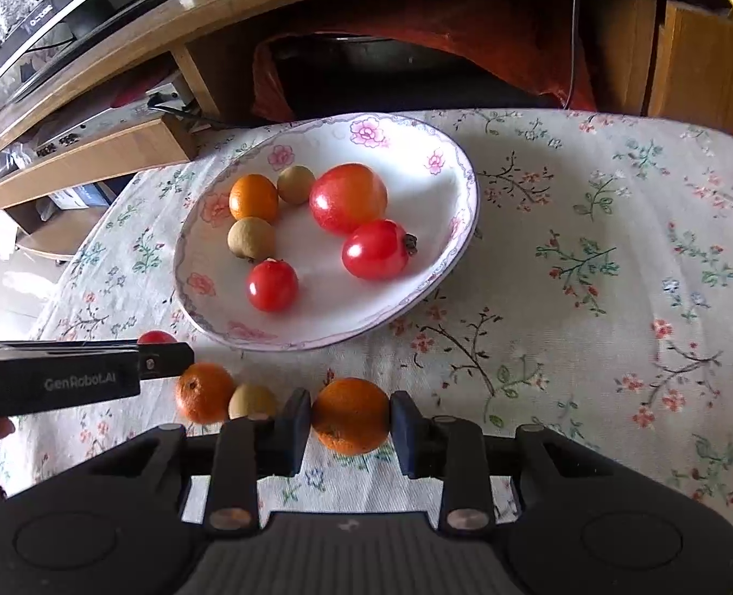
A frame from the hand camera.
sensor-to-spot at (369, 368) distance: 0.20 metres
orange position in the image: (351, 416)
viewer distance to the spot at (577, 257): 0.20 metres
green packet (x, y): no green packet in this image
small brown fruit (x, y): (253, 402)
